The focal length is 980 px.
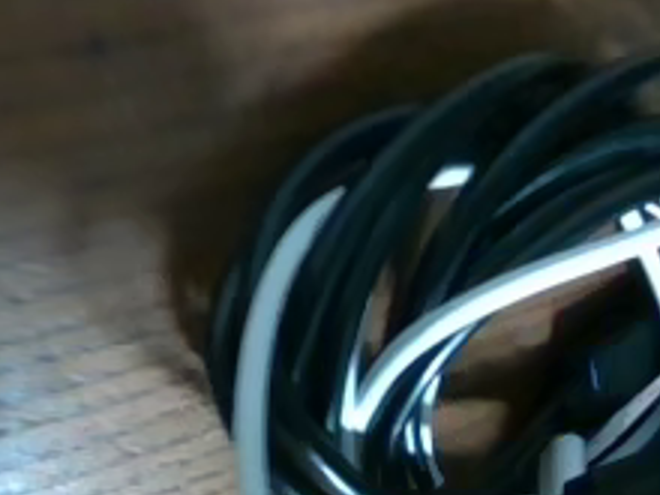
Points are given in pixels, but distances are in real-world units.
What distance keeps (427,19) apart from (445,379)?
5.4 centimetres

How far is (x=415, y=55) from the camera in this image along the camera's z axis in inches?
5.23

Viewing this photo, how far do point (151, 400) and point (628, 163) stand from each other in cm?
7.1

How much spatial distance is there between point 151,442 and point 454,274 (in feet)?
0.145

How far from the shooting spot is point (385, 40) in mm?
129

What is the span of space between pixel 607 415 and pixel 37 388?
91 millimetres

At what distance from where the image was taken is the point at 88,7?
4.12 inches

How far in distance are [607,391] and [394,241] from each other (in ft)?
0.186

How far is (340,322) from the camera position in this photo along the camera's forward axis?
118 mm

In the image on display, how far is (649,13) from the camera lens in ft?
0.521

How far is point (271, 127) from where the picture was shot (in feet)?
0.401

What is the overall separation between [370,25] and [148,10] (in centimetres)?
3.1

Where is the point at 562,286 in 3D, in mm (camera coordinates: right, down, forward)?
(37, 7, 160)

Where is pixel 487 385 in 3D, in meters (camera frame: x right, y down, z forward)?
(0.025, 0.022, 0.157)

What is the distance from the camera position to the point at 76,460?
117mm

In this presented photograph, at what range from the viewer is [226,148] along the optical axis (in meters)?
0.119

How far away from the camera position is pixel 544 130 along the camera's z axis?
0.422 ft

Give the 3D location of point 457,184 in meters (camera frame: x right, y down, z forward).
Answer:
(0.016, -0.008, 0.128)
